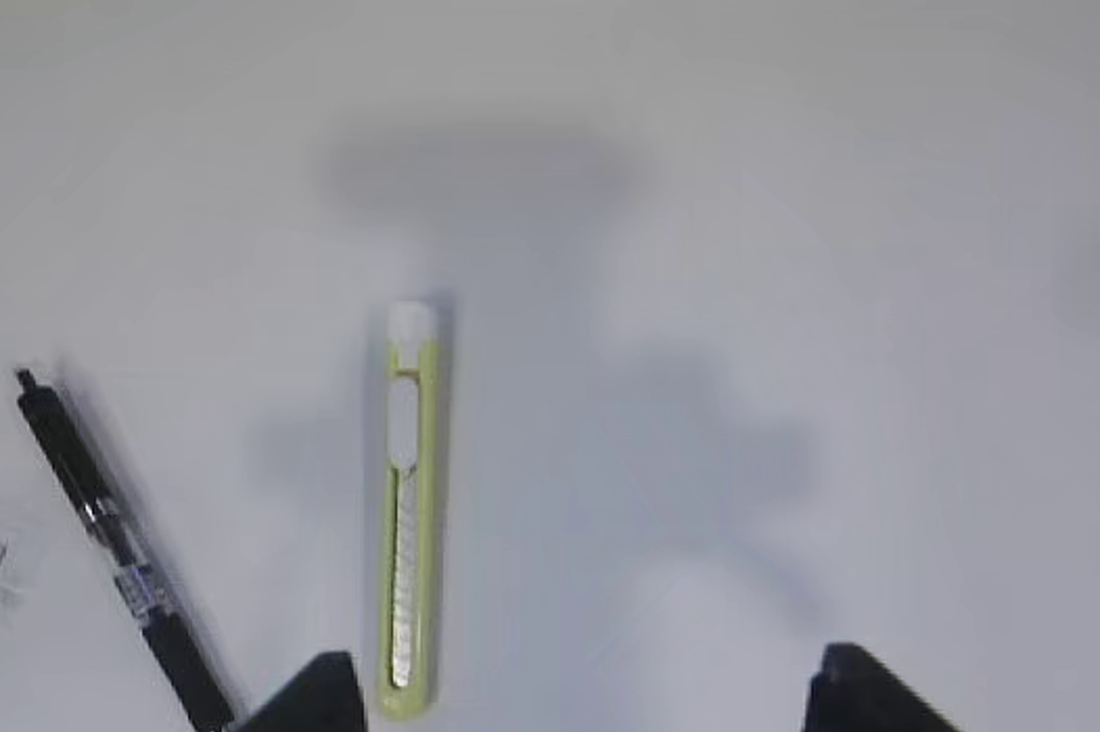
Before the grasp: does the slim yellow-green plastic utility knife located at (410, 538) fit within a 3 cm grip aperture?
yes

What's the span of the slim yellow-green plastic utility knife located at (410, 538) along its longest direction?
about 12.4 cm

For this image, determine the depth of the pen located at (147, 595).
about 31.0 cm

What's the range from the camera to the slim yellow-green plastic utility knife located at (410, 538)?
about 30.7 cm

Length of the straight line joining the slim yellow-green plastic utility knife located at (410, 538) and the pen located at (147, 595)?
about 8.1 cm

